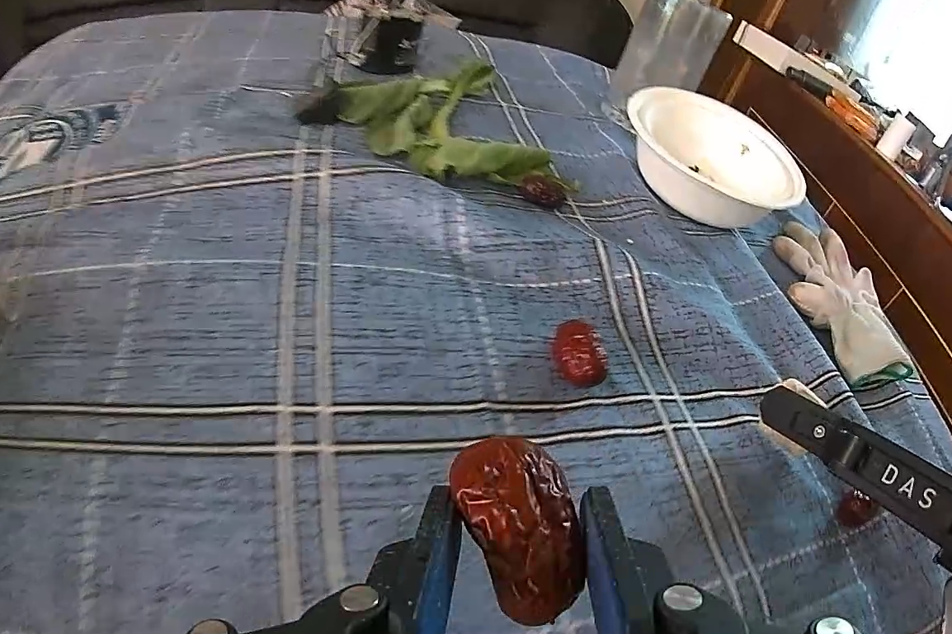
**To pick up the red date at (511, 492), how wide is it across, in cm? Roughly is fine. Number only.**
2

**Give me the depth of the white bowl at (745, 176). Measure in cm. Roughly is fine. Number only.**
37

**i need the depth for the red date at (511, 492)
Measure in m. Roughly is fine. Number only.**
0.11

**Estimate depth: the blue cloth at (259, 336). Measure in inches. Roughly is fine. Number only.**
7

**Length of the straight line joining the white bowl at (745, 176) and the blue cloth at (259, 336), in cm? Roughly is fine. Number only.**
38

